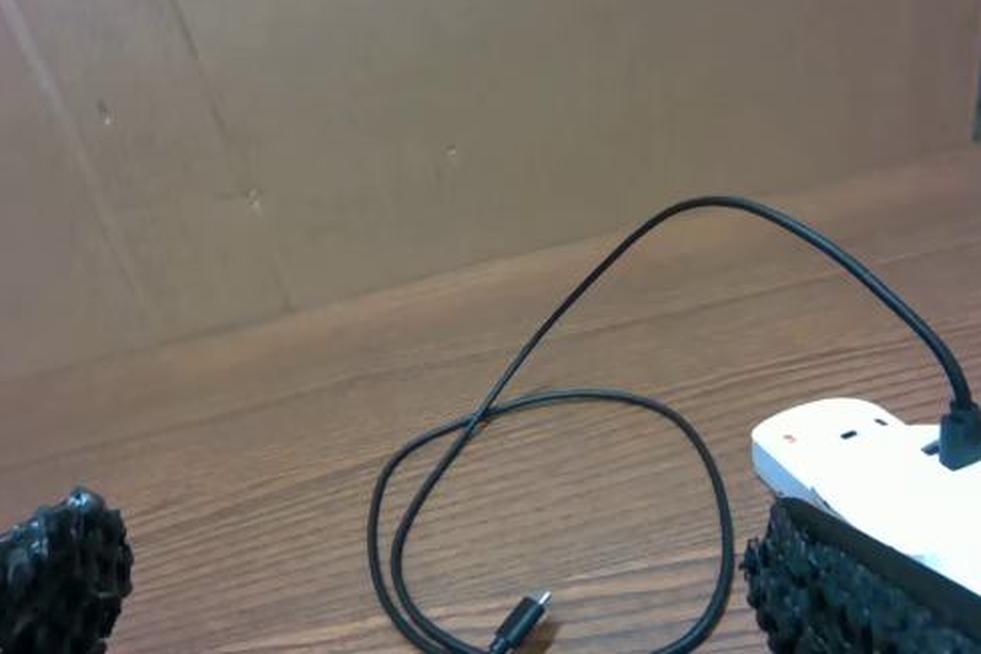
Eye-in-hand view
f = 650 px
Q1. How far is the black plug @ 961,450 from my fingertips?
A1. 0.229 meters

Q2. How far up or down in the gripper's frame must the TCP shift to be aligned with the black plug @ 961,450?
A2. down 0.076 meters

